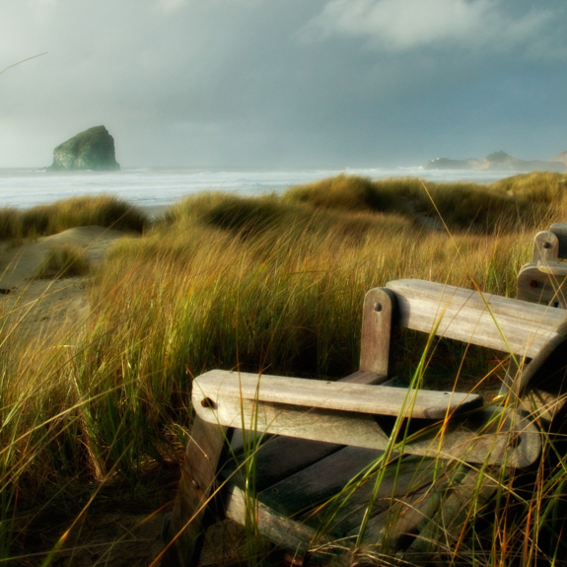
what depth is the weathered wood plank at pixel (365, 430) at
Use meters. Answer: About 1.27 m.
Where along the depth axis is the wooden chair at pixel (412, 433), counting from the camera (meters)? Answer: I'd estimate 1.30 m.
